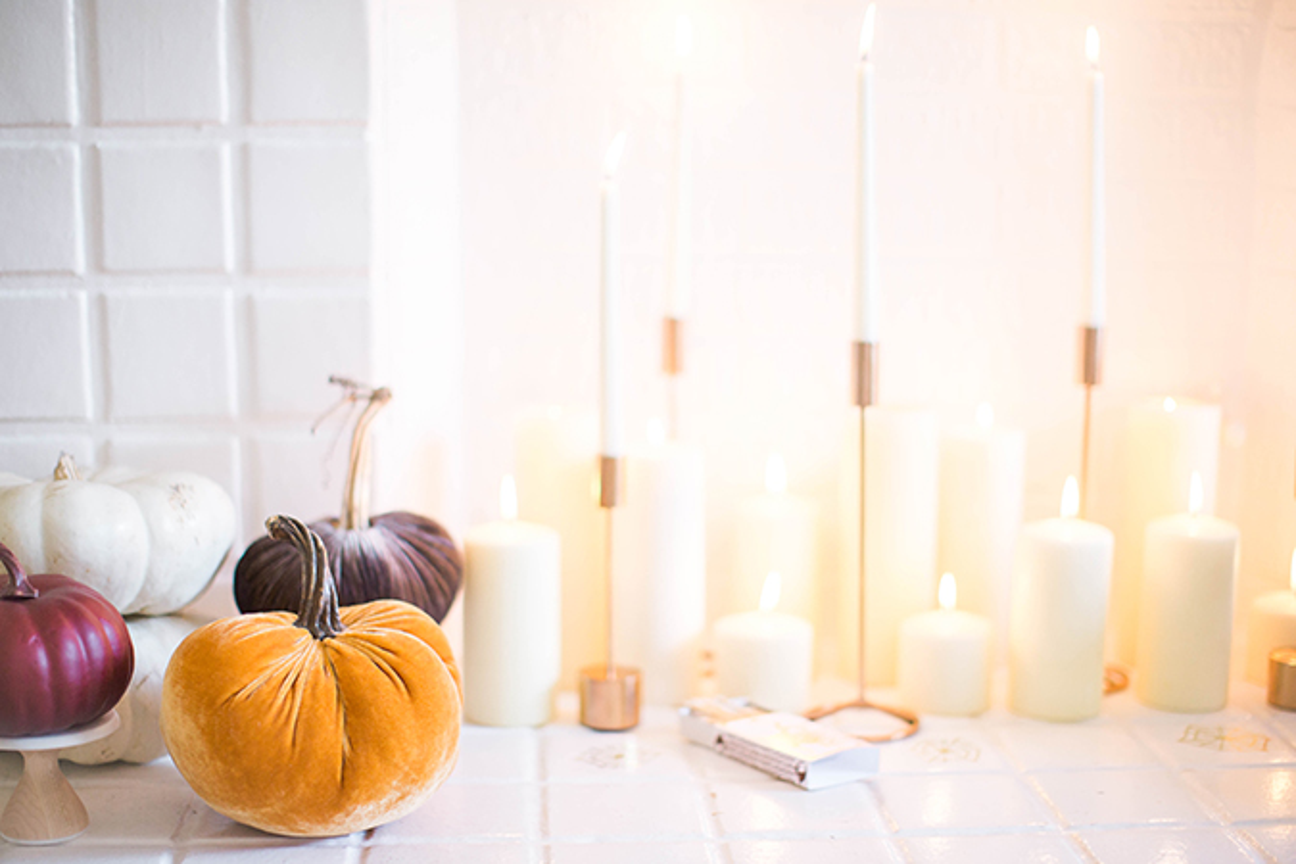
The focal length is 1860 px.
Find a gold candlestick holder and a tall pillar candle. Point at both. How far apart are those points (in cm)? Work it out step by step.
Gold candlestick holder: pixel (861, 699), depth ≈ 152.6 cm
Tall pillar candle: pixel (571, 517), depth ≈ 157.3 cm
Difference across the image ≈ 28.2 cm
Depth difference = 157.3 - 152.6 = 4.7 cm
Straight-line distance = sqrt(difference across the image^2 + depth difference^2) = sqrt(28.2^2 + 4.7^2) = 28.6 cm
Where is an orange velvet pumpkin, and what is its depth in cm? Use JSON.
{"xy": [315, 709], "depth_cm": 124.6}
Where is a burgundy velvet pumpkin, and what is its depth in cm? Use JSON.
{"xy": [358, 546], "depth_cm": 141.3}
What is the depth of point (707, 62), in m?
1.649
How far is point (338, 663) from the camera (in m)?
1.267
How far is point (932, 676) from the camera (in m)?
1.523
